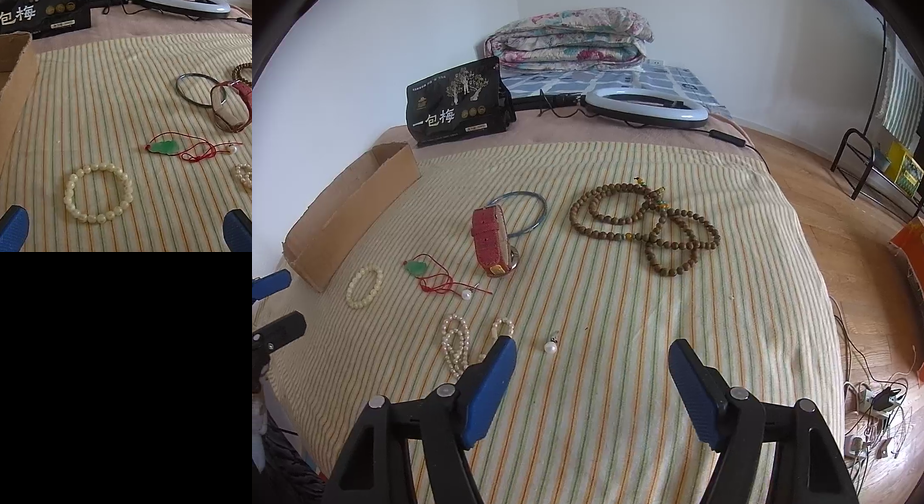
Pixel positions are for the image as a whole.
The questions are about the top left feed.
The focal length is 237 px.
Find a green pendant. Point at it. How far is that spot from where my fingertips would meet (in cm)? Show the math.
Where the fingertips would meet: pixel (122, 203), depth ~ 13.1 cm
Green pendant: pixel (163, 147), depth ~ 23.5 cm
Forward = object depth - fingertip depth = 23.5 - 13.1 = 10.4 cm
Right of the fingertips ~ 4.1 cm
Down from the fingertips ~ -3.0 cm
Distance = sqrt(forward**2 + right**2 + down**2) = sqrt(10.4**2 + 4.1**2 + (-3.0)**2) = 11.6 cm
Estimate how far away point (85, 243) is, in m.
0.175
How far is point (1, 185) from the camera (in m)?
0.204
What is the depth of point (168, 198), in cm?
20.3
